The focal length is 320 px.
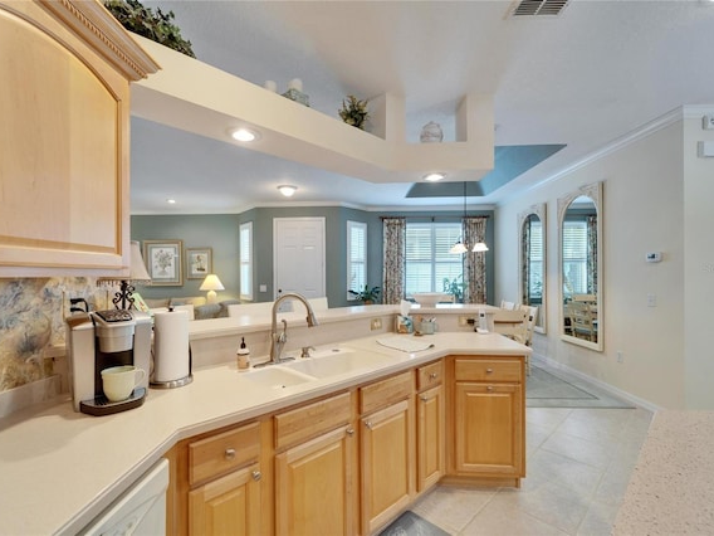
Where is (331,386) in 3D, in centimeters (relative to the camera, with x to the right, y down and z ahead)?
(-12, 52, 140)

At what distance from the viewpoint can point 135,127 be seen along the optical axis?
281 centimetres

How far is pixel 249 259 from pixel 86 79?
5.37 m

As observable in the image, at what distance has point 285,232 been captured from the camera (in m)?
5.89

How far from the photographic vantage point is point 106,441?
0.89m

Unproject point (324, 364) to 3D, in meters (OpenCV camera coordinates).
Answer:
(-0.20, 0.58, 1.91)

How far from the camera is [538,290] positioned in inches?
202

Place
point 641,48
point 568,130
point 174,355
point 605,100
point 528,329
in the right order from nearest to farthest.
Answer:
1. point 174,355
2. point 641,48
3. point 605,100
4. point 568,130
5. point 528,329

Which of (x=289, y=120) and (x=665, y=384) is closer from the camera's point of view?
(x=289, y=120)

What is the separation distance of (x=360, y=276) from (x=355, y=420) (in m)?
4.90

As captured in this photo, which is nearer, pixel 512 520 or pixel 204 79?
pixel 204 79

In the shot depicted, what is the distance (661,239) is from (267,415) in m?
3.72

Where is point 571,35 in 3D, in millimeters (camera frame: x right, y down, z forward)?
(1218, -1323, 1869)

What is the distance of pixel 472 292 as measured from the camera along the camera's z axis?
21.4 feet

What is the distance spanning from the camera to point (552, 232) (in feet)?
15.3

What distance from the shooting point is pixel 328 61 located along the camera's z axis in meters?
2.00

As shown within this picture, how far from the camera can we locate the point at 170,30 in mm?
1406

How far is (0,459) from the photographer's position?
79cm

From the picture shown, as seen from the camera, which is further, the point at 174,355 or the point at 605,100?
the point at 605,100

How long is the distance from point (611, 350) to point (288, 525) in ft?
12.8

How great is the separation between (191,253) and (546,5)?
21.5ft

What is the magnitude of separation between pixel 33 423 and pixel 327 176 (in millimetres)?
3840

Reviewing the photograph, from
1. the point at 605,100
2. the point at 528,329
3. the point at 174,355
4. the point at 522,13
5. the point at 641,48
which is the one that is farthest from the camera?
the point at 528,329
